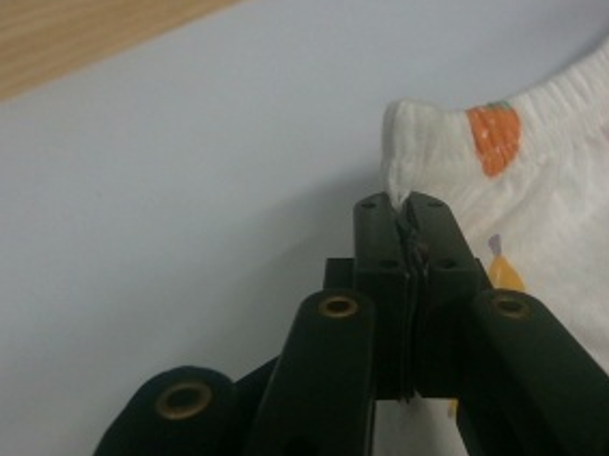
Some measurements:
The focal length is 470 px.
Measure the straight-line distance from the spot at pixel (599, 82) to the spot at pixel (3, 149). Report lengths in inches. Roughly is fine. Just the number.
8
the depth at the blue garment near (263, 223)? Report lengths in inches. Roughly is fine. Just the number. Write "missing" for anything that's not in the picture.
missing
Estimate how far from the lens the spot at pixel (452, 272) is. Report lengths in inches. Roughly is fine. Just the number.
3
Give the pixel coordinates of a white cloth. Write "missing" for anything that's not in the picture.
(586, 207)
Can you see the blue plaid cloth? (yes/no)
No.
